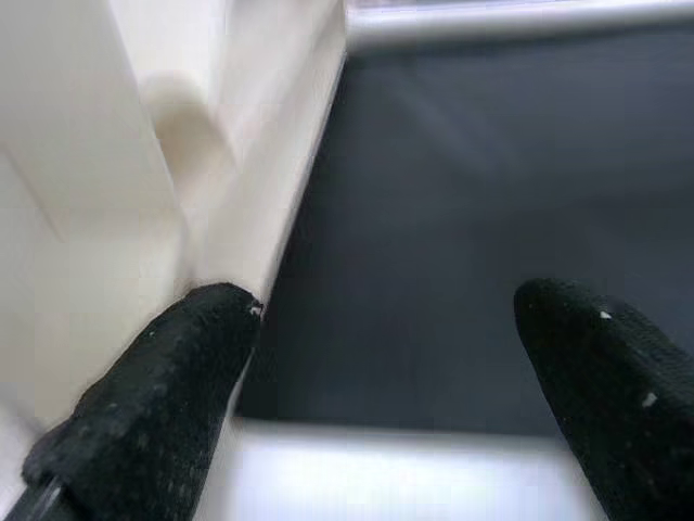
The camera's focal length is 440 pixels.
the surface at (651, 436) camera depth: 2.4 in
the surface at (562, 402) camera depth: 3.2 in
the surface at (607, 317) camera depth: 2.9 in
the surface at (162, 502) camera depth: 2.5 in
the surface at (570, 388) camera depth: 3.1 in
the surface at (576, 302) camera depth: 3.1 in
